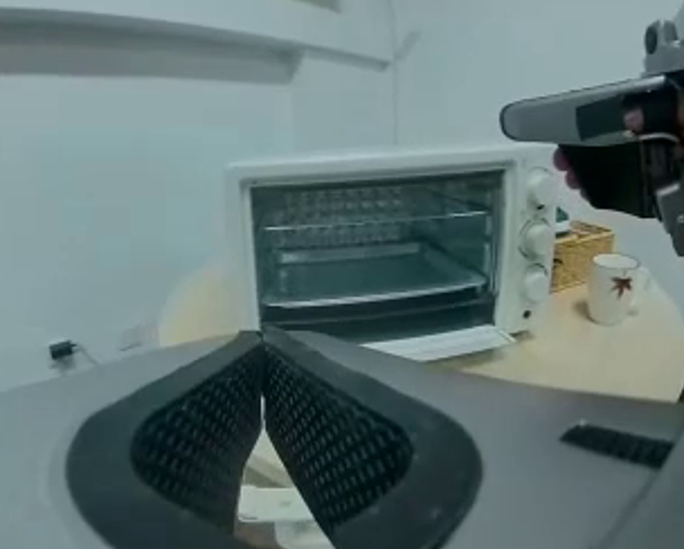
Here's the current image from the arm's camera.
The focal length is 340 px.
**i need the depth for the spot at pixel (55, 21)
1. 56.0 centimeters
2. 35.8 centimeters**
1.

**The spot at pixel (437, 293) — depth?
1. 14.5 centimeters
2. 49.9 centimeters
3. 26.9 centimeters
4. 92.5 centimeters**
2.

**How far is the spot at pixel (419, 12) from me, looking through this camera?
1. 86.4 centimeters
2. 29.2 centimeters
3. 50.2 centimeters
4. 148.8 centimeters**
4.

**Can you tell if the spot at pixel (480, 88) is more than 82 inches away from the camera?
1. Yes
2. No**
2.

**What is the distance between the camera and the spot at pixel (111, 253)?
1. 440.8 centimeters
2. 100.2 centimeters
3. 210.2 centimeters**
2.

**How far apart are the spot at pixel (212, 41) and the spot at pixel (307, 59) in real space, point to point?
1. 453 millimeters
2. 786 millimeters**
1.

